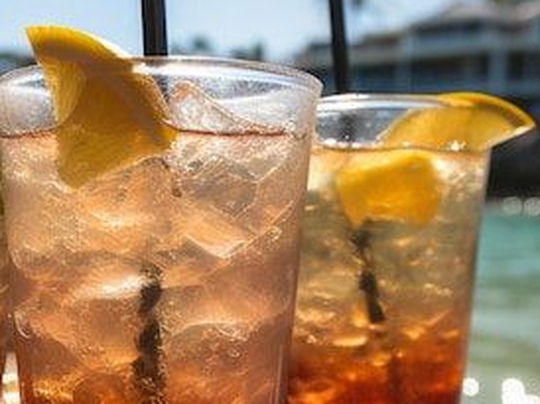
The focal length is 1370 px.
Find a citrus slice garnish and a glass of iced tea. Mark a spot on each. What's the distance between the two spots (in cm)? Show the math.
Citrus slice garnish: pixel (99, 103), depth ≈ 33.6 cm
Glass of iced tea: pixel (150, 330), depth ≈ 35.3 cm
Difference across the image ≈ 5.8 cm
Depth difference = 35.3 − 33.6 = 1.7 cm
Distance = √(difference across the image² + depth difference²) = √(5.8² + 1.7²) = 6.0 cm
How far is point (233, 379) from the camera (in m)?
0.36
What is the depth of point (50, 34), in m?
0.33
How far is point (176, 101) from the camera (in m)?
0.34
